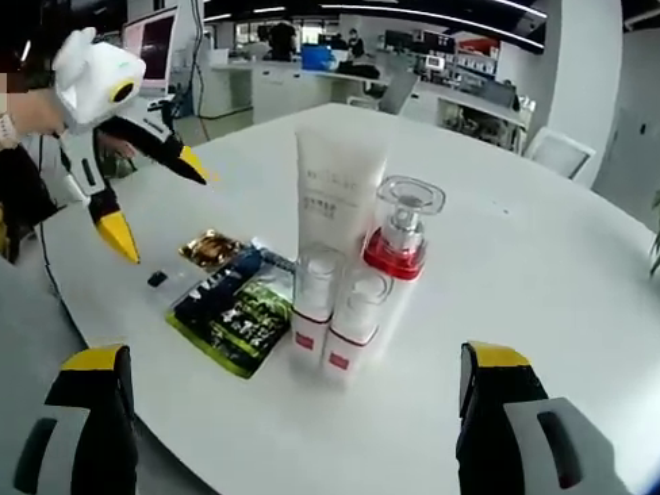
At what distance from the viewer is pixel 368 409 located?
8.39 inches

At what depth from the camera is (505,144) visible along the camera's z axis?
8.839 feet

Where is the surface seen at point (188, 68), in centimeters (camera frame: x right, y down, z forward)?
(-190.7, -248.0, 304.9)

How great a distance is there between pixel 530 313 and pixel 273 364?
32.1 cm

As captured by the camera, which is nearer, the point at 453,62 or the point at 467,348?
the point at 467,348

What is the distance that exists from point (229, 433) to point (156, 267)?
222mm

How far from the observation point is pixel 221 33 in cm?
396.2

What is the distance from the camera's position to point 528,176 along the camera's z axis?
70.9cm

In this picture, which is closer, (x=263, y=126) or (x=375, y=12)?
(x=263, y=126)

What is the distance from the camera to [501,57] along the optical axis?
365.4 centimetres

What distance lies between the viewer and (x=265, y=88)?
260.8cm

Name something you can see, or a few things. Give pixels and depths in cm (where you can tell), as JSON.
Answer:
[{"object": "tall white tube", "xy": [338, 198], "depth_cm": 17.1}, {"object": "round white table", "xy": [543, 344]}]

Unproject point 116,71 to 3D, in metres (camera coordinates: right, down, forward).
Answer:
(-0.159, -0.133, 0.141)

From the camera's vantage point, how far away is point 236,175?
512 mm

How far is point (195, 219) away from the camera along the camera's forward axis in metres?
0.388

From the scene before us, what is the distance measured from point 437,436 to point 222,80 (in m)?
3.875

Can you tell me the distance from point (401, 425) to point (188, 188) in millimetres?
476

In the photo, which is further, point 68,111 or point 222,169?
point 222,169
